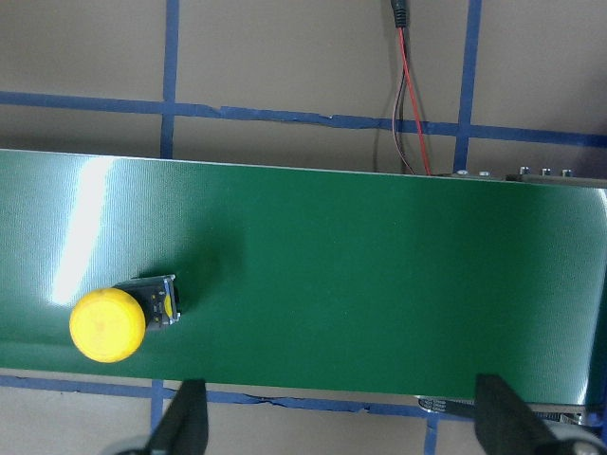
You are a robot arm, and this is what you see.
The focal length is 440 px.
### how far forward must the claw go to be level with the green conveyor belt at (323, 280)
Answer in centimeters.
13.7 centimeters along the approach axis.

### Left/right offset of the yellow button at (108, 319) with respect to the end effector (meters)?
0.124 meters left.

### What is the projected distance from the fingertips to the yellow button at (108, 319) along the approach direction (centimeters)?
The yellow button at (108, 319): 8.9 centimeters.

